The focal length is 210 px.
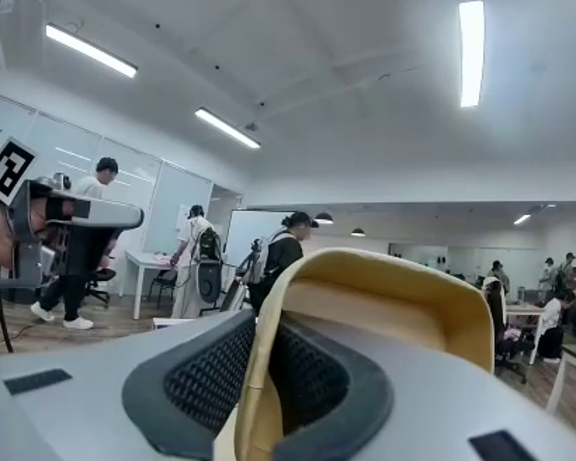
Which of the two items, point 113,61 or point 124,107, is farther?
point 124,107

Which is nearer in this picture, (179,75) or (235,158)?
(179,75)

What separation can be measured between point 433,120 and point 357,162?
151.6 cm

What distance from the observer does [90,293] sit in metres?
2.425

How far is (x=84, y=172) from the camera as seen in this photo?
2411 mm

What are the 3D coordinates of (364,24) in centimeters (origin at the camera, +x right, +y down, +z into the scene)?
(96.5, -234.9, 178.5)

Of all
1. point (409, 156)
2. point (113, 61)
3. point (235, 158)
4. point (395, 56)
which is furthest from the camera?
point (235, 158)

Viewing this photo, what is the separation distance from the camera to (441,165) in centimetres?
290.1

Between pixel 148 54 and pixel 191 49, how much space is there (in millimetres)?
706

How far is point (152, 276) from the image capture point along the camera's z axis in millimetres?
3336

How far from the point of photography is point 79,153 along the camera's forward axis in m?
2.302

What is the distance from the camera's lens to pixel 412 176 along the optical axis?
10.299ft

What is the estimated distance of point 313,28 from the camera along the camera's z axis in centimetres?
195.3

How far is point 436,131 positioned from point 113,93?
5.519 metres

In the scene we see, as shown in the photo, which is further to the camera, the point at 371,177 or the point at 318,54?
the point at 371,177

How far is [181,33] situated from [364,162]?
11.712 ft

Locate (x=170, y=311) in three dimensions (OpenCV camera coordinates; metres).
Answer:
(-1.794, 1.297, 2.944)

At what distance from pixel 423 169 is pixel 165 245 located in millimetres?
4693

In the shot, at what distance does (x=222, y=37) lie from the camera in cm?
212.1

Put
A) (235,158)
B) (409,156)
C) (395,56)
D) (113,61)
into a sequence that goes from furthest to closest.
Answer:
(235,158)
(409,156)
(395,56)
(113,61)

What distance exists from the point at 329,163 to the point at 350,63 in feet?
6.149

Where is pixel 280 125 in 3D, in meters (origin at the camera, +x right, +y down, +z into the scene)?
(-0.133, -2.196, 4.150)

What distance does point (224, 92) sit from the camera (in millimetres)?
3089
